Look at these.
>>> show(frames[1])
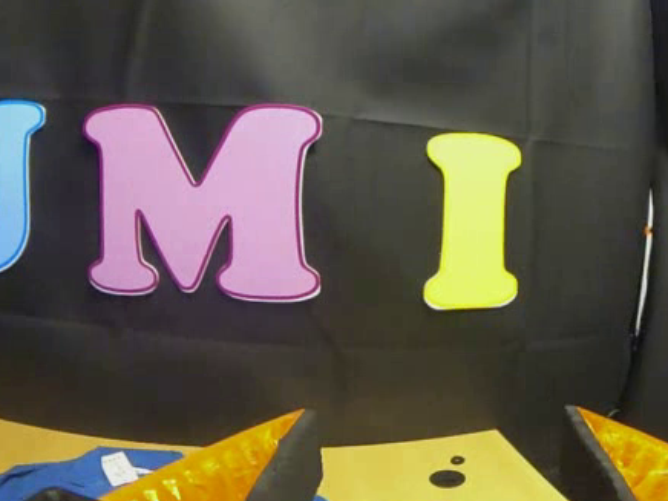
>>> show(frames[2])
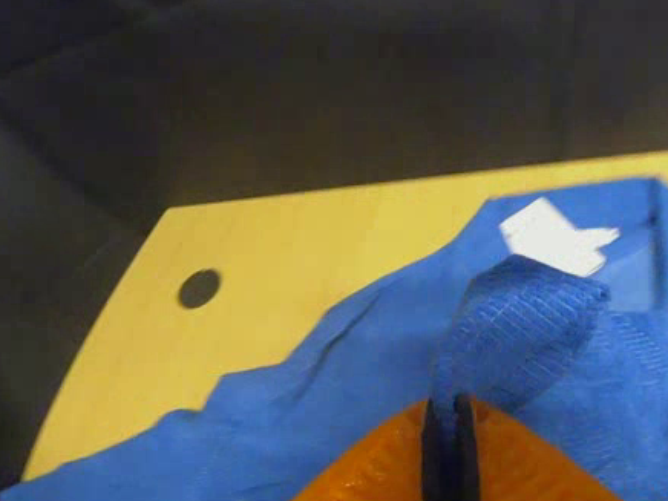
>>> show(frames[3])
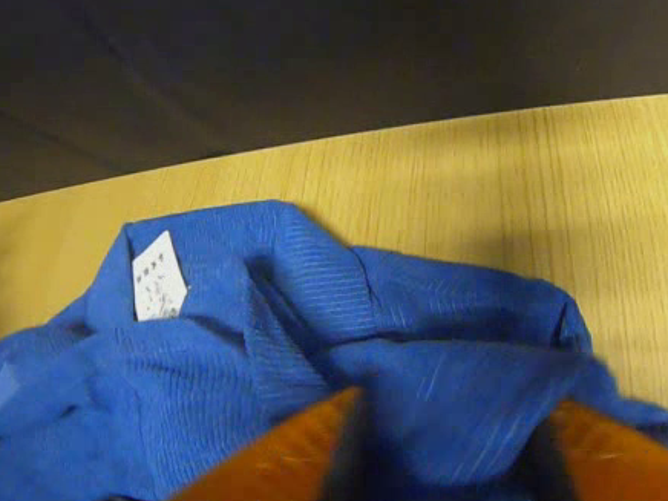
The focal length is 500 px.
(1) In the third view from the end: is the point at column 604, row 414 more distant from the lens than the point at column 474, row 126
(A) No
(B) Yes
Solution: (B) Yes
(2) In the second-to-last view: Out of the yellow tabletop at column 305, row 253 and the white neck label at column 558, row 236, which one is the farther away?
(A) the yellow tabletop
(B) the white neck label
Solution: (A) the yellow tabletop
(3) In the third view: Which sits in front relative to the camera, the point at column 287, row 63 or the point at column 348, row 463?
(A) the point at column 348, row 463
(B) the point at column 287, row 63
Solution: (A) the point at column 348, row 463
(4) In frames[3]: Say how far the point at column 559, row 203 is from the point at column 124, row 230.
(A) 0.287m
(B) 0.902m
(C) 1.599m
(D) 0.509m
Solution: (A) 0.287m
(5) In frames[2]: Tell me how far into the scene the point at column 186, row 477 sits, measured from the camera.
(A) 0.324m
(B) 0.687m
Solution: (A) 0.324m
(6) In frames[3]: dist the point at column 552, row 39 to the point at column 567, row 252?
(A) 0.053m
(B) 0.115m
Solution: (B) 0.115m
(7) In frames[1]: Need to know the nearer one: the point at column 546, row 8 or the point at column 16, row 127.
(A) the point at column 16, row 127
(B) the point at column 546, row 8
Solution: (A) the point at column 16, row 127
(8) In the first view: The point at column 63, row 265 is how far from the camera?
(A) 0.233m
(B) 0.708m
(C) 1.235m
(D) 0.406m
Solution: (B) 0.708m
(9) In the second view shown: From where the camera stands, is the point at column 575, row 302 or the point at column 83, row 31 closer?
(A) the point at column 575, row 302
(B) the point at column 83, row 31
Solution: (A) the point at column 575, row 302
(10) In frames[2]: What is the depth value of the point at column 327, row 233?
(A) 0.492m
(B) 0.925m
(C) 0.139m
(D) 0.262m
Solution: (A) 0.492m
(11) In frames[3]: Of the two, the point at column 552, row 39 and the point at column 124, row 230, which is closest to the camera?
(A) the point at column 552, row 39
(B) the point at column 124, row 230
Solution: (A) the point at column 552, row 39
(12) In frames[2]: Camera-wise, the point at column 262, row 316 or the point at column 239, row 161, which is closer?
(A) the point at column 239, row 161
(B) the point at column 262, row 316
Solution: (B) the point at column 262, row 316
